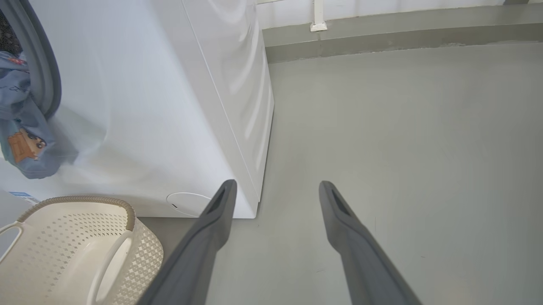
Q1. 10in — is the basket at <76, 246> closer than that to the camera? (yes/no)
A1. No.

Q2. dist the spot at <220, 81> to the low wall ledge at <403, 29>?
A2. 29.5in.

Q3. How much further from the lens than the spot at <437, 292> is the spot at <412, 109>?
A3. 9.5in.

